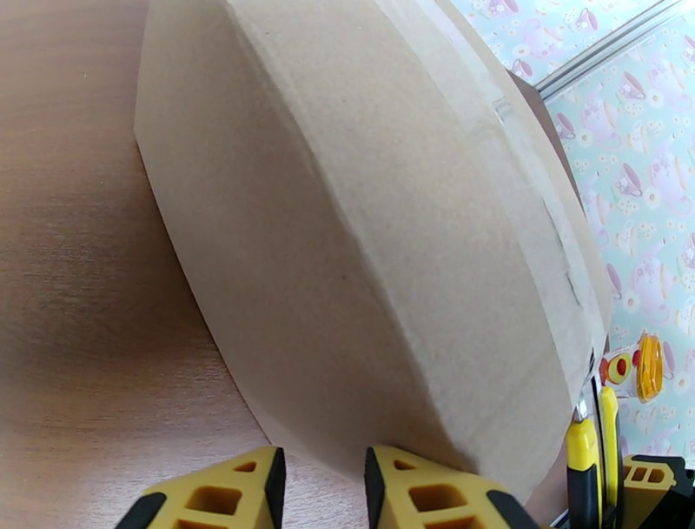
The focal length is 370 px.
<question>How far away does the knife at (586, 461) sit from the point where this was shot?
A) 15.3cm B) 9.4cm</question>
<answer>B)</answer>
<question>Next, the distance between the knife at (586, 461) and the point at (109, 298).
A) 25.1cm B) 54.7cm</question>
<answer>A)</answer>
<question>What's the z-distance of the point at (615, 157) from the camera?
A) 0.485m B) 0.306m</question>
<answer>A)</answer>
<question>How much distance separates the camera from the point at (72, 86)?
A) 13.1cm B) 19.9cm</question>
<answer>B)</answer>
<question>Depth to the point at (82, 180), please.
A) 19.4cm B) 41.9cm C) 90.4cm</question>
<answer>A)</answer>
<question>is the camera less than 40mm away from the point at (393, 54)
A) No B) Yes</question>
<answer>A)</answer>
